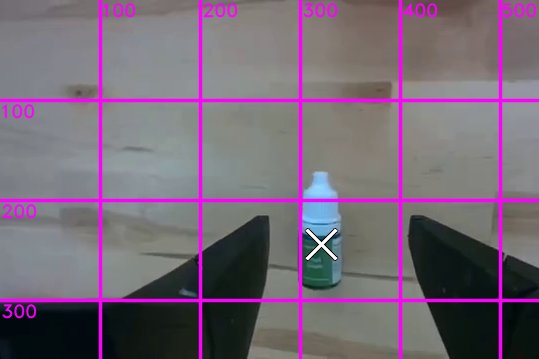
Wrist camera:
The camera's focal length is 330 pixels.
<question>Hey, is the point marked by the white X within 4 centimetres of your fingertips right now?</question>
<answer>yep</answer>
